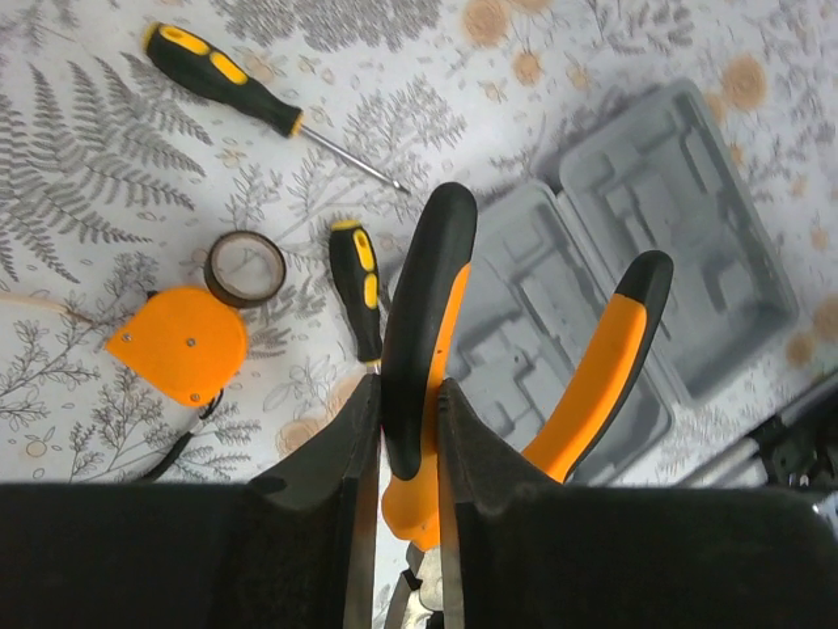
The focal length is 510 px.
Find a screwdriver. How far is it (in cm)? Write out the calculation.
Position in the image: (354, 262)
Edges: (340, 298), (378, 293)
Size in the image = √((378 − 340)² + (298 − 293)²) = 38 px
True size ≈ 2.1 cm
Distance = focal length × true size / size in the image = 510 × 2.1 / 38 = 28.2 cm
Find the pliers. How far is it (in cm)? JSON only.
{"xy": [435, 274], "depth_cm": 12.6}
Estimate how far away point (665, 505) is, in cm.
3.3
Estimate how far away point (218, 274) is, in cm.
26.2
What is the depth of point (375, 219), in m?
0.308
